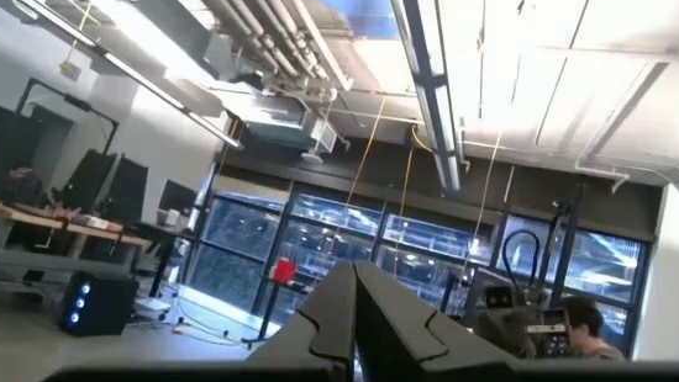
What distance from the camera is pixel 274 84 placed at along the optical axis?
412.4cm

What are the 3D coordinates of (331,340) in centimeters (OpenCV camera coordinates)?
(-0.1, 2.3, 6.2)

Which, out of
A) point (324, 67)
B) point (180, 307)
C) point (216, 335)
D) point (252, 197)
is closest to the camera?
point (324, 67)

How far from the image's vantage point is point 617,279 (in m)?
4.10

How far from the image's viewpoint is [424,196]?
485.3 cm

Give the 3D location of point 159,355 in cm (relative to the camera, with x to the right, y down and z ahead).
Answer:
(-149.1, 136.7, 318.5)

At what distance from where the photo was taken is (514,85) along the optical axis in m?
3.39

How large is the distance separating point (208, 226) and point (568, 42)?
15.072 ft

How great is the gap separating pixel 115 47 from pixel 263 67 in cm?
148.7

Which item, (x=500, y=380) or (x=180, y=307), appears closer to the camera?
(x=500, y=380)

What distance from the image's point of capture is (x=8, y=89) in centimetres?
345.1

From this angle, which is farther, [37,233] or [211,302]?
[211,302]

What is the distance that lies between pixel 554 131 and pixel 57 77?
4.79 metres

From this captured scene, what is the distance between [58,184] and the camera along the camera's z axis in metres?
3.63

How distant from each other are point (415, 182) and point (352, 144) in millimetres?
993

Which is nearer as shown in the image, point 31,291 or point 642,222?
point 31,291

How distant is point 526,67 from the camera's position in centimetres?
315.7

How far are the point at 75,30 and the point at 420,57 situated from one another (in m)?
3.17

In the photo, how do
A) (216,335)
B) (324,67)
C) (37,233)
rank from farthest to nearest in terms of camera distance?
(216,335)
(324,67)
(37,233)

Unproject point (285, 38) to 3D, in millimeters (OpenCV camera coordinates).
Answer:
(-470, -1319, 3496)

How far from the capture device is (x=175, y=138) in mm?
4883

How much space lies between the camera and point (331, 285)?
85 millimetres

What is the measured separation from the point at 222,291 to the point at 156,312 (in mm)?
1029
